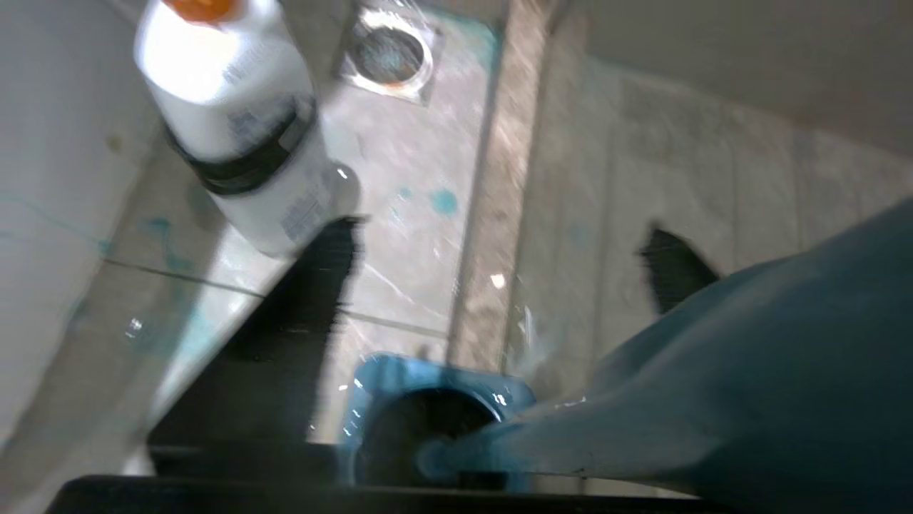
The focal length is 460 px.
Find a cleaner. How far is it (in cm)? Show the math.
Position in the image: (235, 135)
Edges: (174, 146), (314, 84)
Size in pixels = sqrt((314 - 174)**2 + (146 - 84)**2) = 153 px
Actual size ~ 9.1 cm
Distance = focal length * actual size / size in pixels = 460 * 9.1 / 153 = 27.4 cm
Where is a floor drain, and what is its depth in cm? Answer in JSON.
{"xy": [389, 57], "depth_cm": 52.2}
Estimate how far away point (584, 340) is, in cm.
44.8
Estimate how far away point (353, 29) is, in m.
0.525
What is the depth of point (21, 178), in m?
0.322
